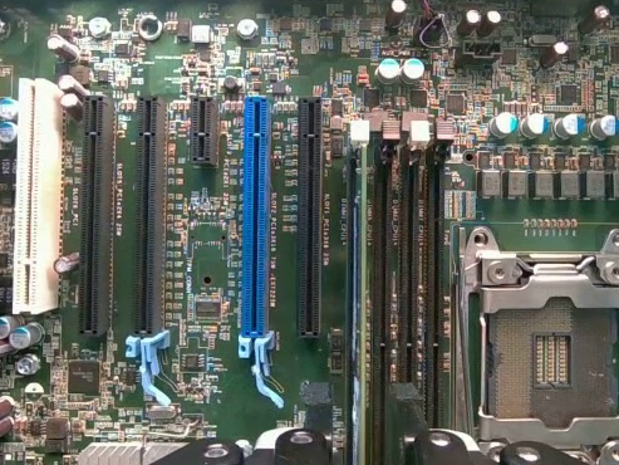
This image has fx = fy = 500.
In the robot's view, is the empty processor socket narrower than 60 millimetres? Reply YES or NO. YES.
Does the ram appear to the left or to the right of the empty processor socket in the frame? Left.
